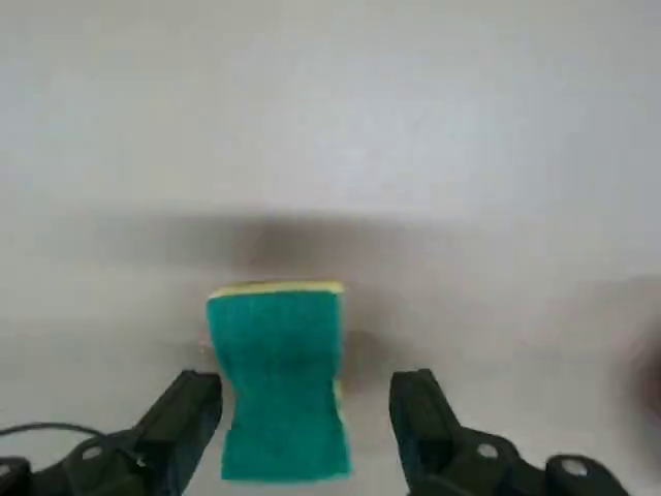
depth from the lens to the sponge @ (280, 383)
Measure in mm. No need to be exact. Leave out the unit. 197
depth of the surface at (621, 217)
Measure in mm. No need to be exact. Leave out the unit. 212
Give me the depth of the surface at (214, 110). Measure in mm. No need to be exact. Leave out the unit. 205
